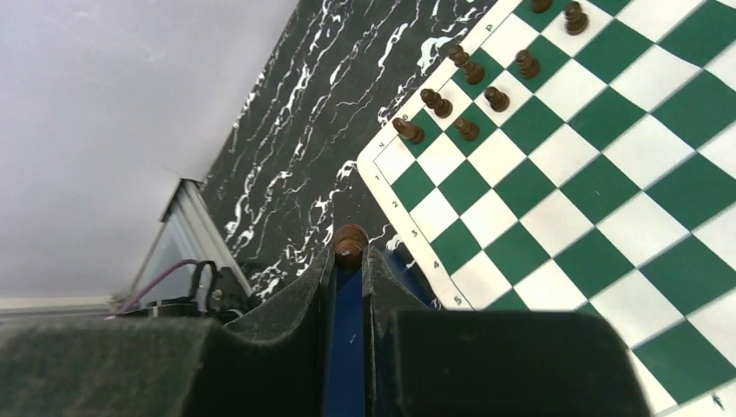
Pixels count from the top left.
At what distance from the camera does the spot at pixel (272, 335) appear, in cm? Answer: 6.6 cm
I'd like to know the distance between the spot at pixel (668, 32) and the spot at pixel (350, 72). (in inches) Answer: 11.7 in
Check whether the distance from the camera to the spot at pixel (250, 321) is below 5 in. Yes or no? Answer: yes
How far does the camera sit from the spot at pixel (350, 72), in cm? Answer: 44.1 cm
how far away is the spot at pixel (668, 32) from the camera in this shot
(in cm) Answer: 25.5 cm
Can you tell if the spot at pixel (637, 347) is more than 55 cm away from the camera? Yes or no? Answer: no
